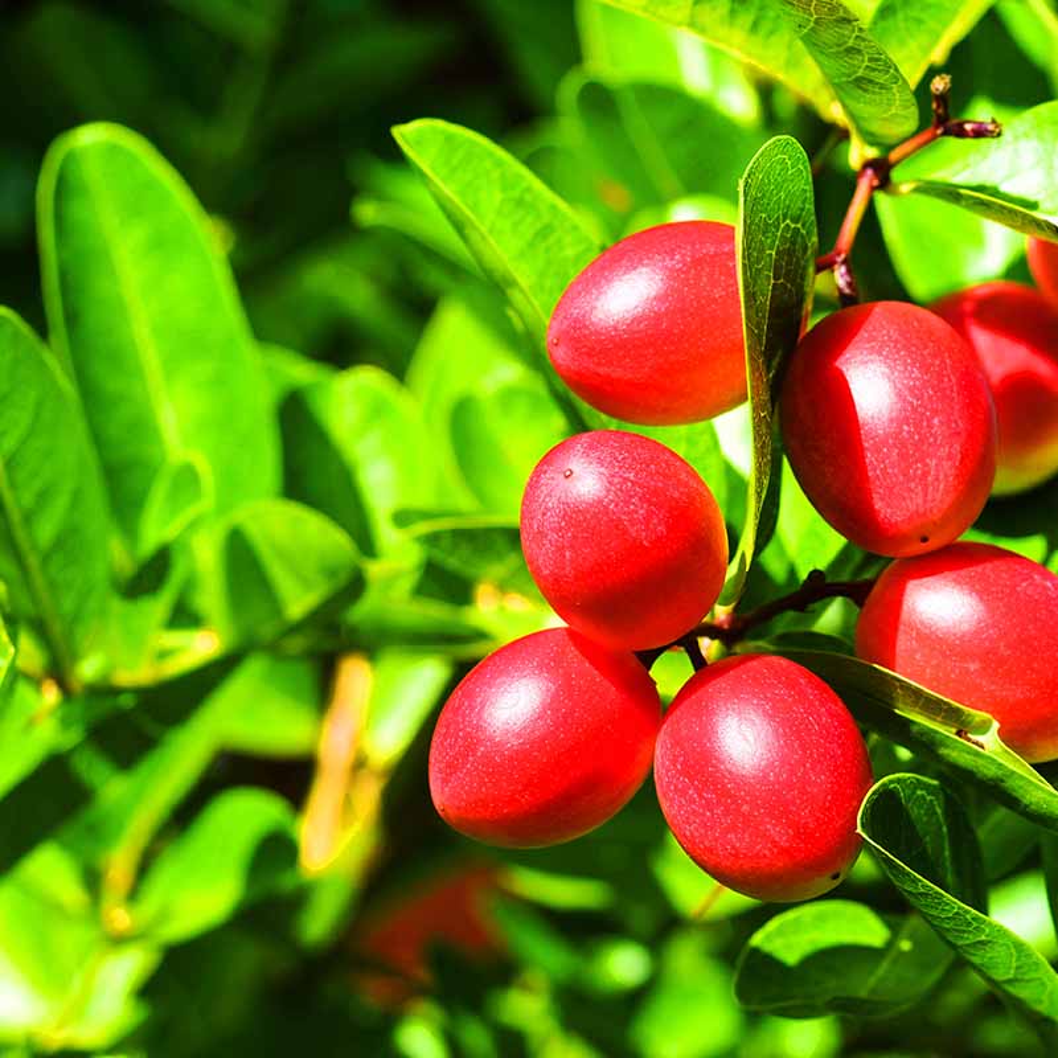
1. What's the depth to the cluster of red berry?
19.9 centimeters
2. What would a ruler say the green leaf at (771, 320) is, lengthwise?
3.7 centimeters
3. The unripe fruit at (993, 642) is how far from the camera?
19.7 centimeters
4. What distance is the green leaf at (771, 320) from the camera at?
19.8 centimeters
